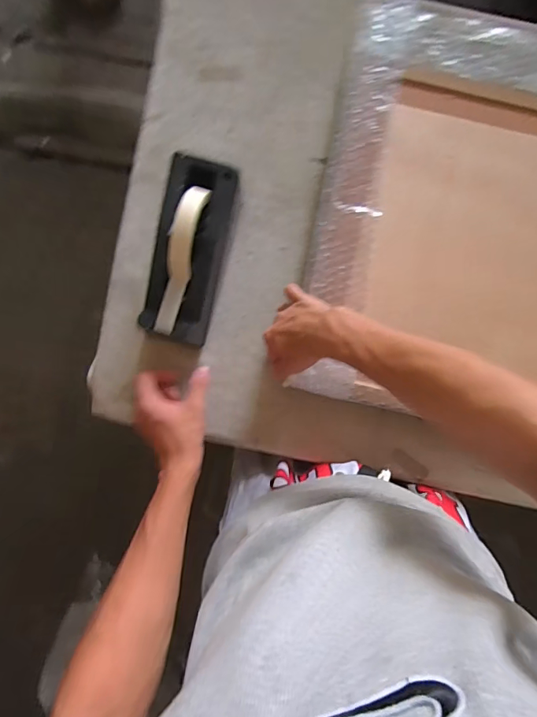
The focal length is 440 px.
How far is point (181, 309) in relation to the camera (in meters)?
0.484

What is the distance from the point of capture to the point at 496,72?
0.552 m

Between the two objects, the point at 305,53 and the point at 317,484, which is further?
the point at 305,53

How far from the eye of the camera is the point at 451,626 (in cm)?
23.6

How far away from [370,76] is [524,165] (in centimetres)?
22.3

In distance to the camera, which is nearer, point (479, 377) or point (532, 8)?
point (479, 377)

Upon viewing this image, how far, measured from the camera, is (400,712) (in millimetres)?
181

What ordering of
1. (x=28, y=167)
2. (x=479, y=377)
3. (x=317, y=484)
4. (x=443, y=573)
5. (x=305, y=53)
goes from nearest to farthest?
(x=479, y=377) < (x=443, y=573) < (x=317, y=484) < (x=305, y=53) < (x=28, y=167)

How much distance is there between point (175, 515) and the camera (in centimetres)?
43.4

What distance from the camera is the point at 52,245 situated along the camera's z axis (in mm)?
1402

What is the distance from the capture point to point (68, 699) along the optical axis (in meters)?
0.324

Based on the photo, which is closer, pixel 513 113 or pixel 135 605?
pixel 135 605

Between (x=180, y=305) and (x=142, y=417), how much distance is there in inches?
5.02

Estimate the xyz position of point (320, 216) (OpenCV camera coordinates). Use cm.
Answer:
(6.4, -17.5, 54.3)

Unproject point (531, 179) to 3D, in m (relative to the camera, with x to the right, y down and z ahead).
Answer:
(0.334, -0.228, 0.561)

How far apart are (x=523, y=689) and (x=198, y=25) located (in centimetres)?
69.3

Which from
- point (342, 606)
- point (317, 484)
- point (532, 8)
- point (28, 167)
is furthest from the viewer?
point (28, 167)

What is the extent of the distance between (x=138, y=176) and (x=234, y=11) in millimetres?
235

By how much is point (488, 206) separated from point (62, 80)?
1419 mm

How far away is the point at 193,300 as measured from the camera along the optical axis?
0.496 metres

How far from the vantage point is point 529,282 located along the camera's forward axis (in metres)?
0.594

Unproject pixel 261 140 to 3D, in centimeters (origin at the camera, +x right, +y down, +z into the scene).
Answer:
(-1.0, -27.9, 56.4)

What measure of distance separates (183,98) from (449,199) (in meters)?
0.362
